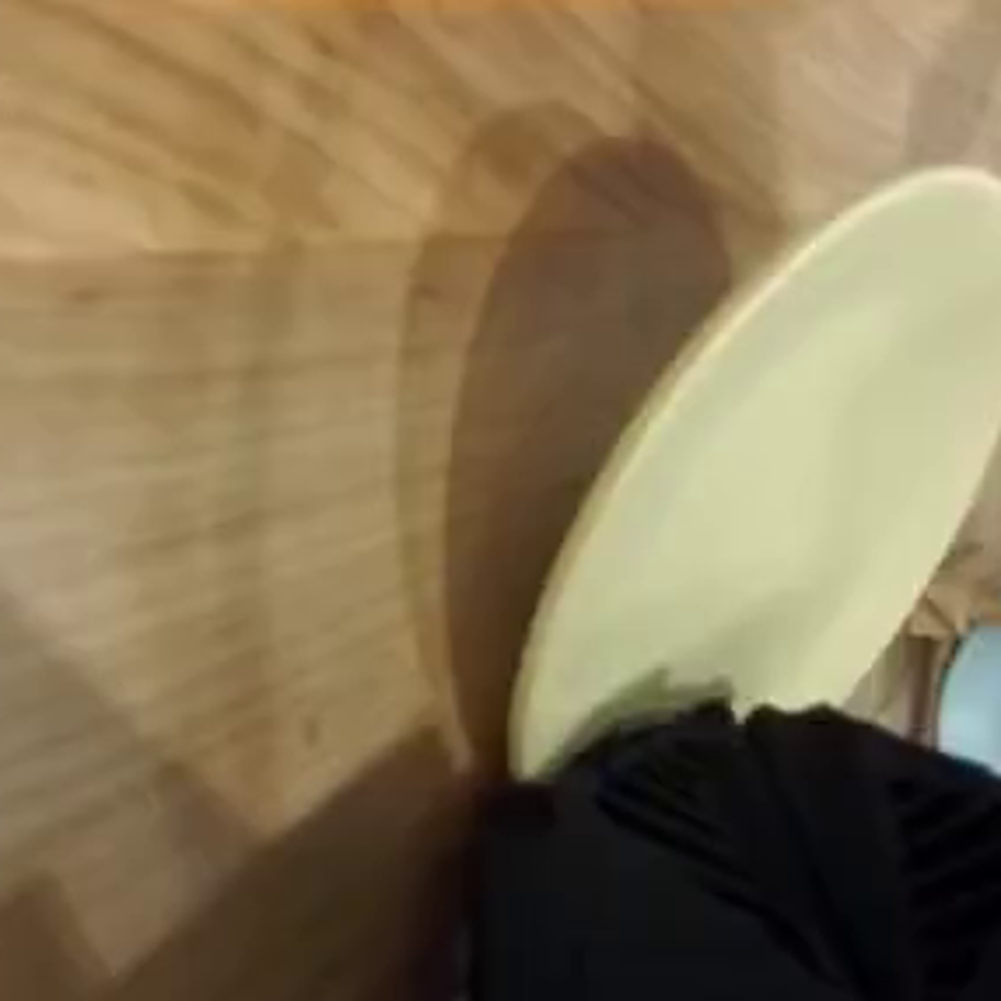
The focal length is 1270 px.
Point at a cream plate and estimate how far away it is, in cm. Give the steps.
Location: (789, 481)
Edges: (649, 711), (986, 171)
Size in pixels = √((986 - 649)² + (711 - 171)²) = 637 px
Actual size ≈ 8.5 cm
Depth = focal length · actual size / size in pixels = 1270 · 8.5 / 637 = 16.9 cm
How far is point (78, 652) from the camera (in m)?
0.108
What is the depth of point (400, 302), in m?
0.141
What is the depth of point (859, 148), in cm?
28.2
